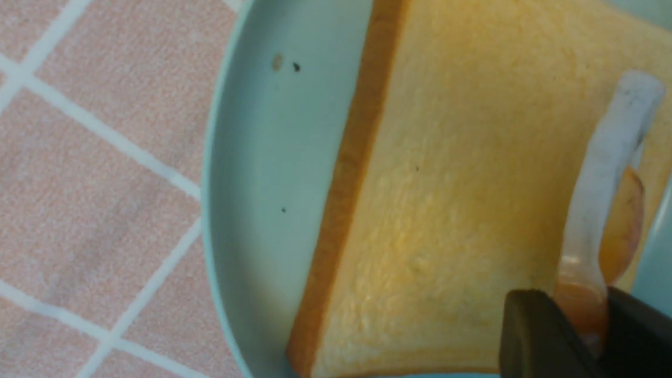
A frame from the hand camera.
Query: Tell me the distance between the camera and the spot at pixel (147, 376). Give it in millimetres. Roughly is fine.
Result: 153 mm
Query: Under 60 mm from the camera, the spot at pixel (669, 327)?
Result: no
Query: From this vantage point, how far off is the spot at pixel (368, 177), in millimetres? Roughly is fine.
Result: 131 mm
